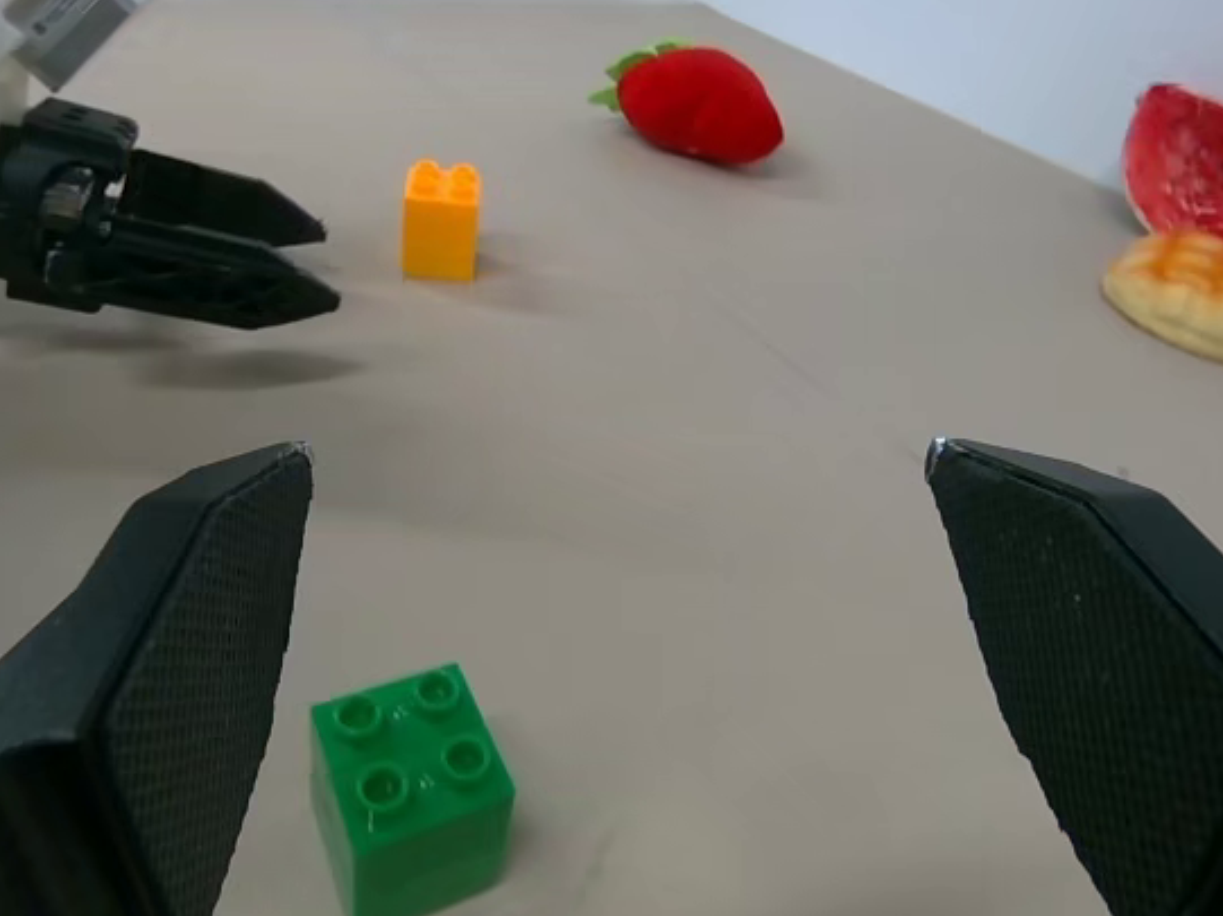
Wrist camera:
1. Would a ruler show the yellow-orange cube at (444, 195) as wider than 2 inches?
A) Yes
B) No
B)
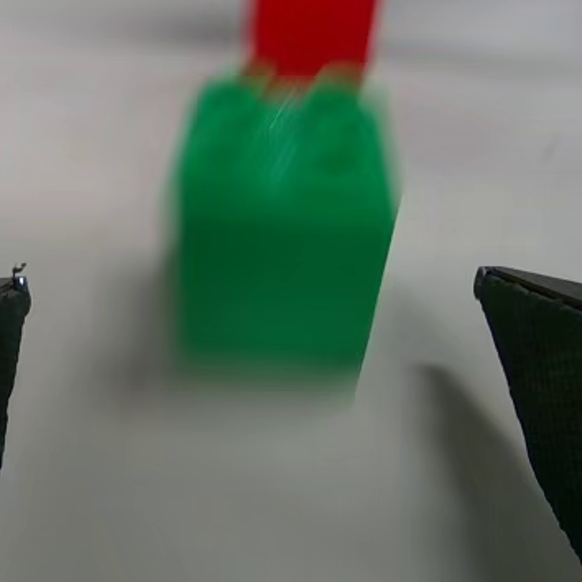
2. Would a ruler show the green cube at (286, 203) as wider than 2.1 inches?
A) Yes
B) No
B)
